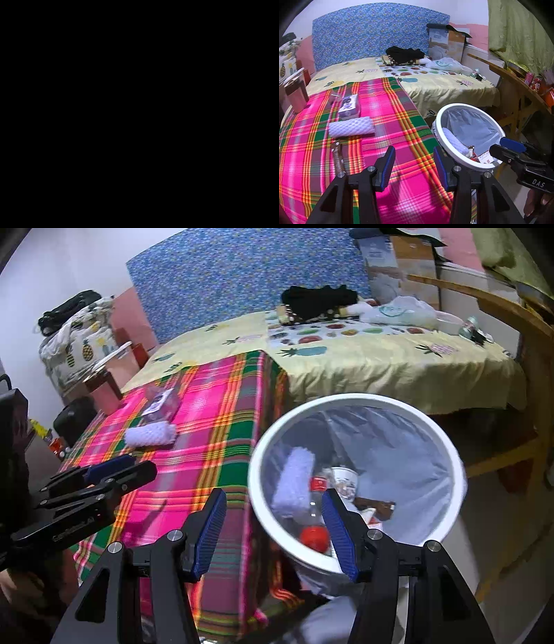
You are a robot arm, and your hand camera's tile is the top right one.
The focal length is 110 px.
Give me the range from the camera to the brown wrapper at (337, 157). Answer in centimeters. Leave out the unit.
15.9

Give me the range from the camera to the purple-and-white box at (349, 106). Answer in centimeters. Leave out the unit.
23.1

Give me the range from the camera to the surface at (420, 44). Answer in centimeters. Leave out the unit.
122.3

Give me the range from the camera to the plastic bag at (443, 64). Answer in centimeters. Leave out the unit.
94.4

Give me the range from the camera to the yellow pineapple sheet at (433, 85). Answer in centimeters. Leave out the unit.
64.0

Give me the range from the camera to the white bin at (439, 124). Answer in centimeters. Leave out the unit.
26.0

